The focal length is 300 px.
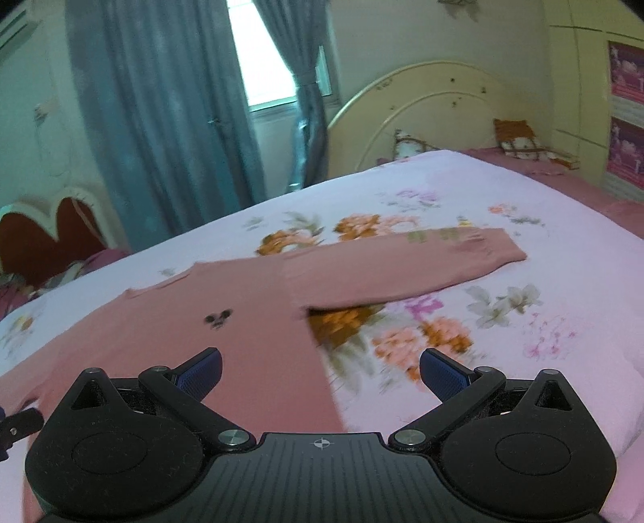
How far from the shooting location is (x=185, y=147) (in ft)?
3.97

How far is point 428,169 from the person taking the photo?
2.412 feet

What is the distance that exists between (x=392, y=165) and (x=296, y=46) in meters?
0.84

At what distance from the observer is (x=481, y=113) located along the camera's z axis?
1466mm

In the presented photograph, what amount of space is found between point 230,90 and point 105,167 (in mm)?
724

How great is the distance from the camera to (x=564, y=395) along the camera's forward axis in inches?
2.38

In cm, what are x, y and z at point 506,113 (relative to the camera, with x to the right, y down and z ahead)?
(121.7, -110.3, 149.3)

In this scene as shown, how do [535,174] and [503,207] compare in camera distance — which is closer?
[503,207]

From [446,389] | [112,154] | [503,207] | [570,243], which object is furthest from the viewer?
[112,154]

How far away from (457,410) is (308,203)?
2.114ft

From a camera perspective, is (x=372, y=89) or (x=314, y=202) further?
(x=372, y=89)

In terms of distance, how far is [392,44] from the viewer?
117.6 centimetres

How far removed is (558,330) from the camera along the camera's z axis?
0.28 metres

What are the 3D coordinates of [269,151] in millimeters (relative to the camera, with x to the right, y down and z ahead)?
(-266, -626, 1362)

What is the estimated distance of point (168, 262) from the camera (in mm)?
588

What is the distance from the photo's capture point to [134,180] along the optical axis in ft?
3.92

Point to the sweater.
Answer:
(201, 342)

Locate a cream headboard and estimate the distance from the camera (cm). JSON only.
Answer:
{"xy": [423, 117], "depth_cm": 141.2}

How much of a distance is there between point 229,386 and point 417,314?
0.769ft
